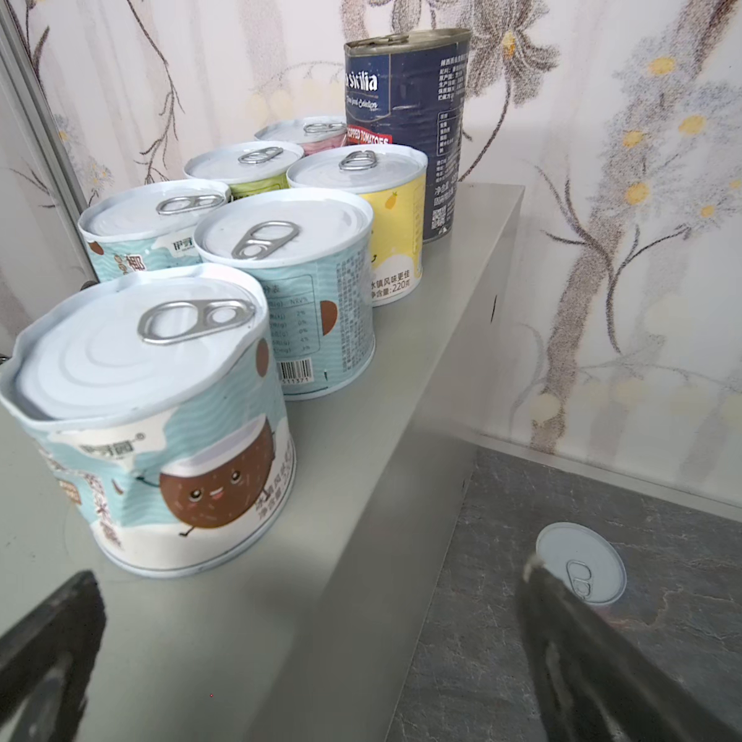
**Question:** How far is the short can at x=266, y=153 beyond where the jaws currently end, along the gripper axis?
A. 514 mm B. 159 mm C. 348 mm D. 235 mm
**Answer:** D

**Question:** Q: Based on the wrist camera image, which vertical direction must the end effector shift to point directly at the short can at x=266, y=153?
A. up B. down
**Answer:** A

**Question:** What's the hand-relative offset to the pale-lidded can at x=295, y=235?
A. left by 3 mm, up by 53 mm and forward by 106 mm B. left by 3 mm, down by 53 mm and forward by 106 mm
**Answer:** A

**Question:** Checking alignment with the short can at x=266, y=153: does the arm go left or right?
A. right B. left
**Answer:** B

